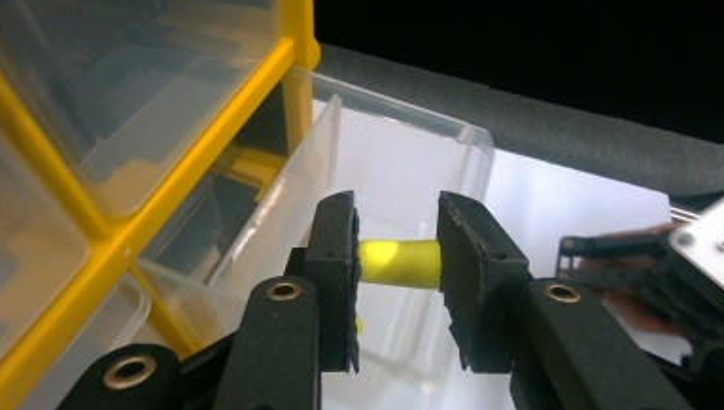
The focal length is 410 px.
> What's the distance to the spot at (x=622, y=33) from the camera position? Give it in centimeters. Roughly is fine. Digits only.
120
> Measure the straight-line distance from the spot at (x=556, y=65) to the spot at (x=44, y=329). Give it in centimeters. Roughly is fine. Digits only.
151
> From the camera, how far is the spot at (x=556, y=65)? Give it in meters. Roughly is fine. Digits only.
1.34
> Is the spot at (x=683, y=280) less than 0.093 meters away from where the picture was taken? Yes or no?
No
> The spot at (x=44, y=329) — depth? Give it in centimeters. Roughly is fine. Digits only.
10
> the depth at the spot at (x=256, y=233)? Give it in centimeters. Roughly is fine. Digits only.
15
